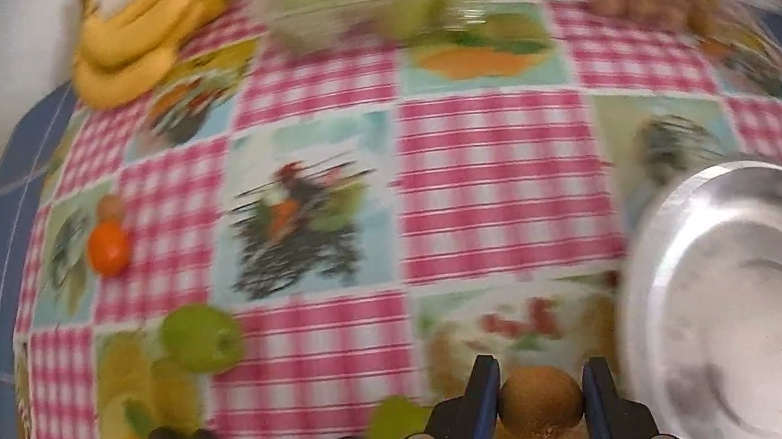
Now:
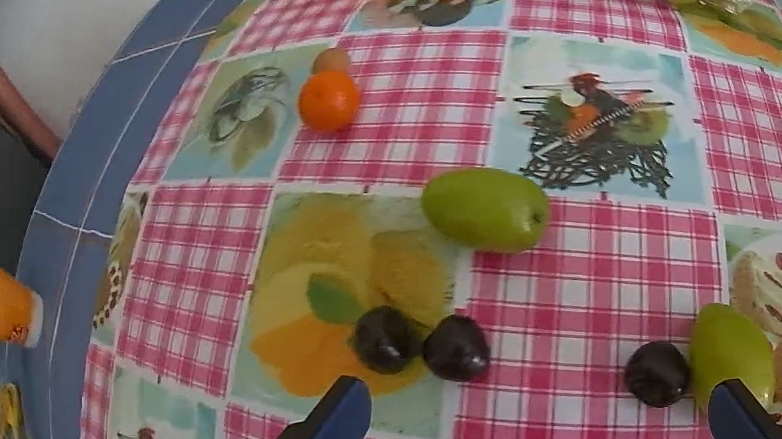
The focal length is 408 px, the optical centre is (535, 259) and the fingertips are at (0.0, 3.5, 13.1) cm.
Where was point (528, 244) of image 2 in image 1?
[234, 362]
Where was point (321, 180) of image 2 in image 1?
[117, 320]
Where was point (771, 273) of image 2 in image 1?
[474, 340]
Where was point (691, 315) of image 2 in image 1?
[380, 403]
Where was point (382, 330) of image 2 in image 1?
out of view
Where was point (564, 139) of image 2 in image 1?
[268, 244]
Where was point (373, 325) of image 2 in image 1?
out of view
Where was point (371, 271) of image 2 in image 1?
[155, 395]
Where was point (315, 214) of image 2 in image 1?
[117, 351]
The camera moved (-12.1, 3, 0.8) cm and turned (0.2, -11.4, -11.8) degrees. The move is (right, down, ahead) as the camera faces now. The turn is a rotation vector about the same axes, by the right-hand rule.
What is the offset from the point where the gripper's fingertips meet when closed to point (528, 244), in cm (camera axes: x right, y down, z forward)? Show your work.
Match in image 1: (234, 362)
Lens distortion: too large to triangulate
Depth ~ 17.1 cm
Right of the camera = (x - centre x) * depth / focal length = (528 - 535) * 17.1 / 408 = -0.3 cm
Down from the camera = (y - centre y) * depth / focal length = (244 - 259) * 17.1 / 408 = -0.6 cm
Offset = (right, down, depth) - fingertips = (-0.3, -0.6, 17.1) - (0.0, 3.5, 13.1) = (-0.3, -4.1, 4.0) cm
If I closed now, would that point be between the fingertips? no
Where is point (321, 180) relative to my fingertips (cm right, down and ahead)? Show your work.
Match in image 1: (117, 320)
Lens distortion: too large to triangulate
Depth ~ 19.9 cm
Right of the camera ~ -11.8 cm
Down from the camera ~ -4.3 cm
Offset = (right, down, depth) - fingertips = (-11.8, -4.3, 19.9) - (0.0, 3.5, 13.1) = (-11.8, -7.8, 6.8) cm
If I closed now, would that point be between the fingertips? no
